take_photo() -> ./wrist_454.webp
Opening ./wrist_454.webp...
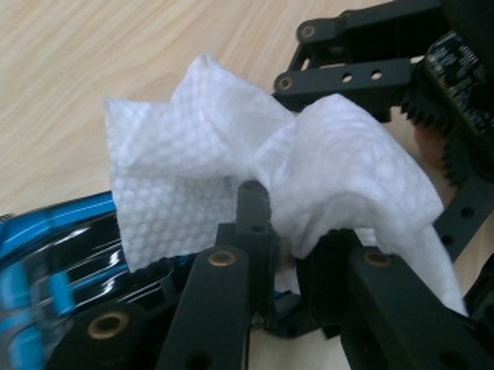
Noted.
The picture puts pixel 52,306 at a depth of 9.2 cm.
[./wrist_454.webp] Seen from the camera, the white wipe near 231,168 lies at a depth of 9.8 cm.
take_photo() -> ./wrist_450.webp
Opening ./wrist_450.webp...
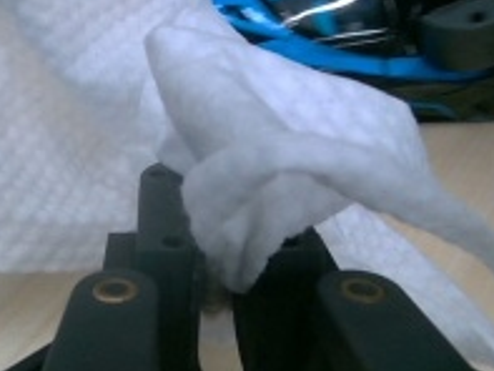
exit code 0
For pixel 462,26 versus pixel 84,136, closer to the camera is pixel 84,136.
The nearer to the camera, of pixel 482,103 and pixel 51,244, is pixel 51,244.
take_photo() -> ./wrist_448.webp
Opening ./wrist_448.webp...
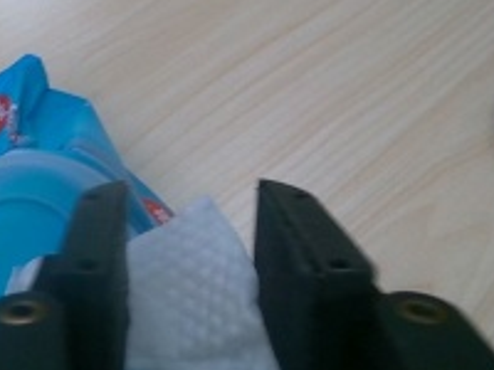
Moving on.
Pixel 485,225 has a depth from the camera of 25.4 cm.
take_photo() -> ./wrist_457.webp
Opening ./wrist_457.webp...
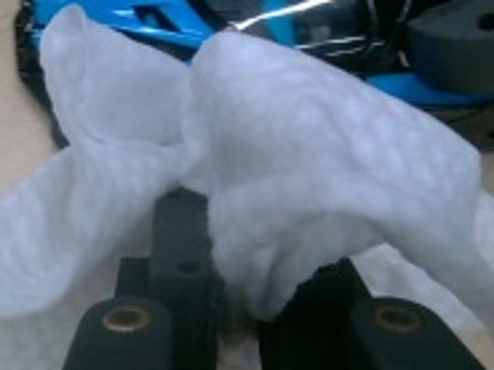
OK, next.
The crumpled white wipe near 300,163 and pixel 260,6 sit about 5.9 cm from each other.
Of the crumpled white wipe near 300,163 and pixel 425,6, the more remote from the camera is pixel 425,6.
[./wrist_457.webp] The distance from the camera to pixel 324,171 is 6.4 cm.
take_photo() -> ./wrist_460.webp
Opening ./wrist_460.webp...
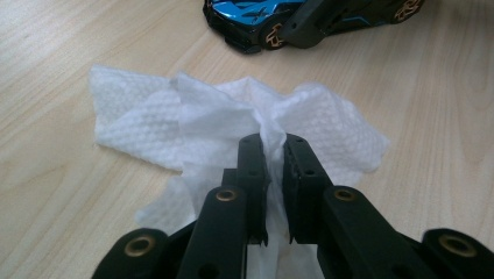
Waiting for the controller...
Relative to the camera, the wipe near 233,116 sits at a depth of 10.4 cm.
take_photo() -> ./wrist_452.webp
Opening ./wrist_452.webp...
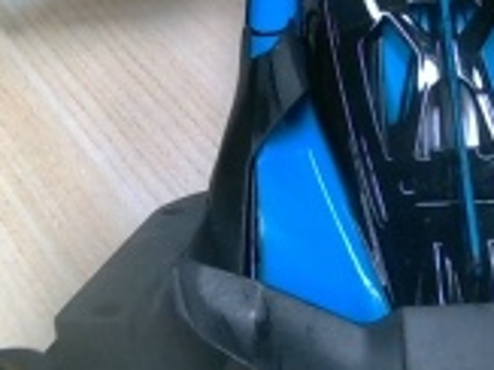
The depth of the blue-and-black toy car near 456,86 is 8.6 cm.
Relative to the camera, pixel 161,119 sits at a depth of 13.3 cm.
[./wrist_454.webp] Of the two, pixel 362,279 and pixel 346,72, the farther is pixel 346,72.
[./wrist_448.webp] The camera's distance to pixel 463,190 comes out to 26.0 cm.
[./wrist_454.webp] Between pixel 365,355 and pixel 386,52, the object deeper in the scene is pixel 386,52.
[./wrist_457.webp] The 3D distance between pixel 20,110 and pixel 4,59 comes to 1.3 cm.
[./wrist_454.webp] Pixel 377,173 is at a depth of 7.9 cm.
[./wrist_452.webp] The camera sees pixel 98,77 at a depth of 14.2 cm.
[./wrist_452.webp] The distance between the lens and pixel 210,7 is 14.7 cm.
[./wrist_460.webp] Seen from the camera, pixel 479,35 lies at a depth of 17.2 cm.
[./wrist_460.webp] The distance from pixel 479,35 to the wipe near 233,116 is 18.8 cm.
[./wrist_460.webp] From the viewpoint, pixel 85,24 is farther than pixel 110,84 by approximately 3.8 cm.
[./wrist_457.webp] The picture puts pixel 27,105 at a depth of 11.7 cm.
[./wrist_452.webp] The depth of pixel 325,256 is 8.0 cm.
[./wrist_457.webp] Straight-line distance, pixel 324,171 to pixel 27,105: 7.7 cm.
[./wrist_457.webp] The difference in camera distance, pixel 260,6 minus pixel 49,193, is 2.8 cm.
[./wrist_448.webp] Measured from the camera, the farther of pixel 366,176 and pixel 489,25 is pixel 489,25.
